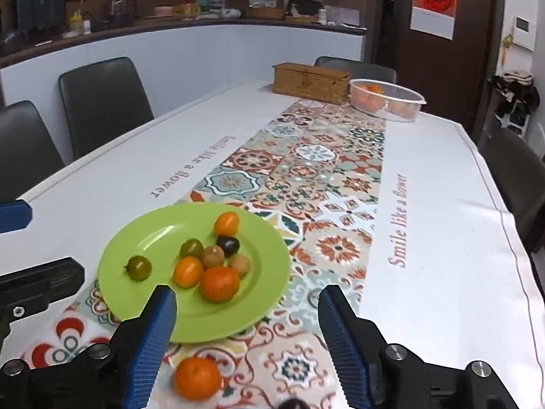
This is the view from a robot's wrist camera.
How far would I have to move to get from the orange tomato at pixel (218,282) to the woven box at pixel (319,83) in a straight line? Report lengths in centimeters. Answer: 85.3 cm
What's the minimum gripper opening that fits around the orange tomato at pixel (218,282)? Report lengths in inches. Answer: 1.6 in
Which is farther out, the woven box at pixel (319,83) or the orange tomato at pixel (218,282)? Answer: the woven box
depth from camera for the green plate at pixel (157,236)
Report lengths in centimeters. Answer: 39.2 cm
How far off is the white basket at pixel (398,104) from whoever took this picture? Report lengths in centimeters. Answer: 83.2 cm
